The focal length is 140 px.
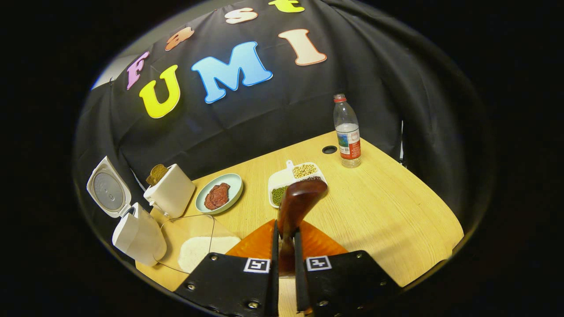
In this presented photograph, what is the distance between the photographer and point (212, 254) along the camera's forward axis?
63mm

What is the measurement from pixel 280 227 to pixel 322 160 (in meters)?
0.382

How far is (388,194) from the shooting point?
24.8 centimetres

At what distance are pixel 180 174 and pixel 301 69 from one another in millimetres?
769

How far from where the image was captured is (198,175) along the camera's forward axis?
78.1 cm

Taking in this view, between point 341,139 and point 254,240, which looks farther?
point 341,139

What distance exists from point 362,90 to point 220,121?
2.374 ft

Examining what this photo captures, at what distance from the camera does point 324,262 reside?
0.060 metres

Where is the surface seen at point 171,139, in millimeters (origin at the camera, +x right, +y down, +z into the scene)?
(-662, -145, 641)

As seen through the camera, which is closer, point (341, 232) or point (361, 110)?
point (341, 232)

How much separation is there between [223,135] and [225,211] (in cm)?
45.2

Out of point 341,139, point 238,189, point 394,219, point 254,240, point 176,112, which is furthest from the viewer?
point 176,112

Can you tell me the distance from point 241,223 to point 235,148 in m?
0.486

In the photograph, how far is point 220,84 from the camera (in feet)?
1.782

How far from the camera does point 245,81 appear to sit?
1.802 feet

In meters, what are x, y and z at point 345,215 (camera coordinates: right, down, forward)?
(0.130, 0.130, 0.258)

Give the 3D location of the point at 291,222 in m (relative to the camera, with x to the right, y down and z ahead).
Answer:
(0.006, 0.051, 0.096)

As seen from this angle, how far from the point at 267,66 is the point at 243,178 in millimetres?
577

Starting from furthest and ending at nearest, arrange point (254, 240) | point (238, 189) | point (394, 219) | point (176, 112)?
point (176, 112) > point (238, 189) > point (394, 219) > point (254, 240)

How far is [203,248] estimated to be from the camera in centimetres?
25.5

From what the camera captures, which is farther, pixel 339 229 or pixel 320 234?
pixel 339 229

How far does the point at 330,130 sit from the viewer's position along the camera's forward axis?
691 mm

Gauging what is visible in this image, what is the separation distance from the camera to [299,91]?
583mm
